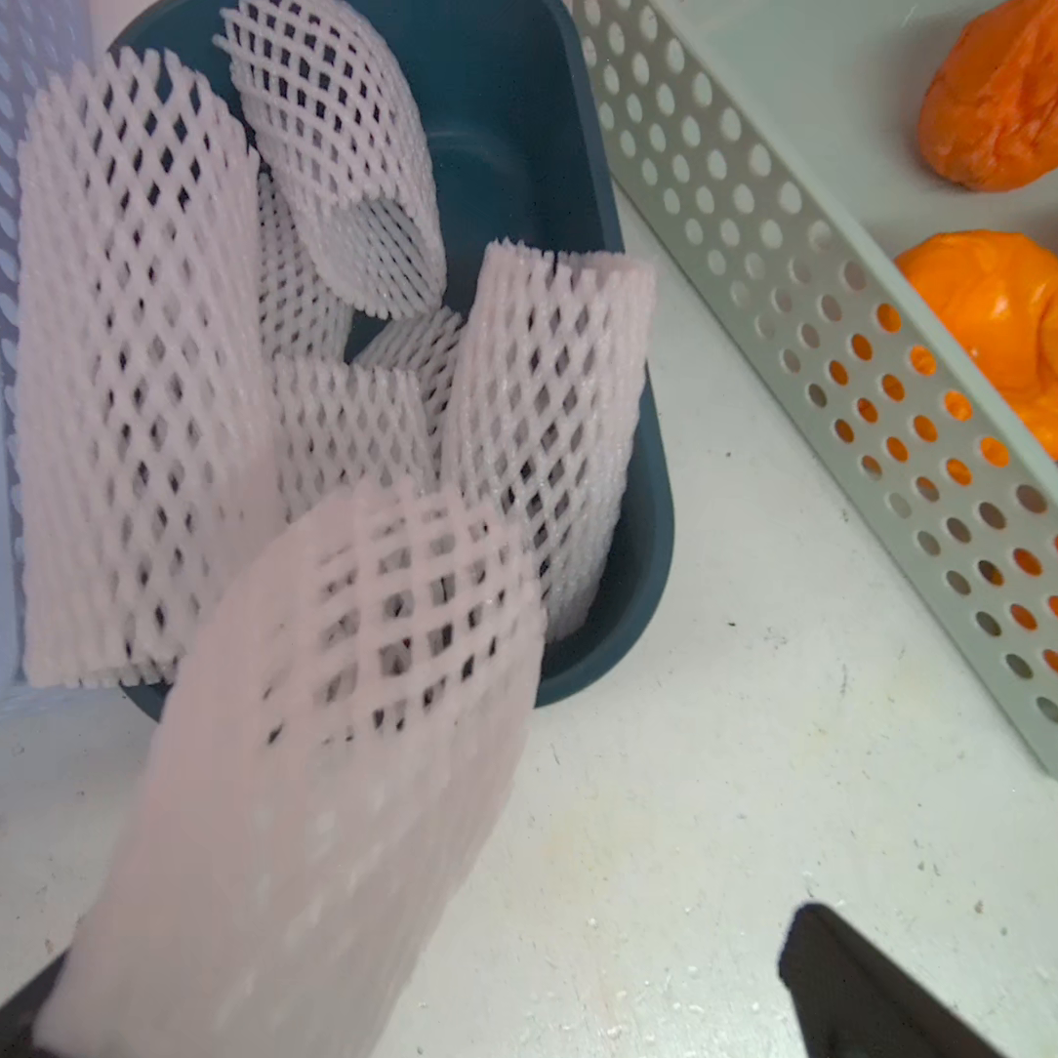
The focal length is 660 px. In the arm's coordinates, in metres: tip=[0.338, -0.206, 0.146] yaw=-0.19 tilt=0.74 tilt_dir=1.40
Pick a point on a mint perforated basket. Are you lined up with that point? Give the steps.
Mint perforated basket: pixel (887, 440)
Going straight down, the gripper lands at: (473, 845)
Gap right in the image ≈ 0.132 m
Gap up in the image ≈ 0.118 m
Image right, in the arm's axes = (cos(yaw), sin(yaw)) = (cos(-0.19), sin(-0.19)) = (0.982, -0.189)
Image up, in the arm's axes = (-sin(yaw), cos(yaw)) = (0.189, 0.982)
Move = gap right × image right + gap up × image up = 0.132 × (0.982, -0.189) + 0.118 × (0.189, 0.982) = (0.152, 0.091) m
Goal = tip + move = (0.338, -0.206) + (0.152, 0.091) = (0.490, -0.115) m
Length of the move = √(0.152² + 0.091²) = 0.177 m
Lined up (within 0.02 m)? 0.177 ≥ 0.02, so no
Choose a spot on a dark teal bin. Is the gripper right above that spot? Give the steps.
Dark teal bin: pixel (491, 58)
Going straight down, the gripper lands at: (473, 845)
Gap right in the image ≈ 0.007 m
Gap up in the image ≈ 0.265 m
Image right, in the arm's axes = (cos(yaw), sin(yaw)) = (cos(-0.19), sin(-0.19)) = (0.982, -0.189)
Image up, in the arm's axes = (-sin(yaw), cos(yaw)) = (0.189, 0.982)
Move = gap right × image right + gap up × image up = 0.007 × (0.982, -0.189) + 0.265 × (0.189, 0.982) = (0.057, 0.259) m
Goal = tip + move = (0.338, -0.206) + (0.057, 0.259) = (0.395, 0.053) m
Length of the move = √(0.057² + 0.259²) = 0.265 m
Lined up (within 0.02 m)? 0.265 ≥ 0.02, so no
